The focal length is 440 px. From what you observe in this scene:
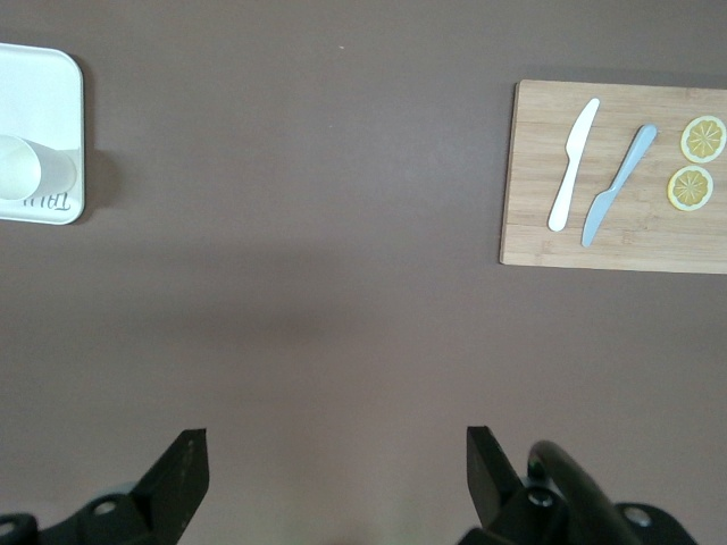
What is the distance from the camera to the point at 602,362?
638 millimetres

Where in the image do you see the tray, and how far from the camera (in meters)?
[46,91], 0.560 meters

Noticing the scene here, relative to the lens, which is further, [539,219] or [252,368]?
[252,368]

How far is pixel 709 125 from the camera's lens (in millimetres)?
575

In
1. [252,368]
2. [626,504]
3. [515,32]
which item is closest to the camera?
[626,504]

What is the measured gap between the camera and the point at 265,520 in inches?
26.70

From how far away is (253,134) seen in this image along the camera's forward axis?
0.58 meters

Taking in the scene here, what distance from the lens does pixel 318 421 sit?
2.134 feet

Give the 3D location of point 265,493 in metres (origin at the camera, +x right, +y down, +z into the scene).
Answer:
(-0.155, 0.336, 0.670)

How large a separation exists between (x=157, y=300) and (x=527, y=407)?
55.8cm

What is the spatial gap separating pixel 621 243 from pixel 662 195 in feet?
0.27

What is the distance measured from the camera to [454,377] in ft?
2.10

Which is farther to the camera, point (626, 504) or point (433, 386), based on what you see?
point (433, 386)

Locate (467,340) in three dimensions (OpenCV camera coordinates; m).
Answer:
(0.145, 0.094, 0.630)

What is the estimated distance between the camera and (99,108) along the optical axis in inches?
22.49

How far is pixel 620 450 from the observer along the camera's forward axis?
26.07 inches

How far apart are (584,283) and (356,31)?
46.0cm

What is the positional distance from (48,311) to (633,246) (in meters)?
0.82
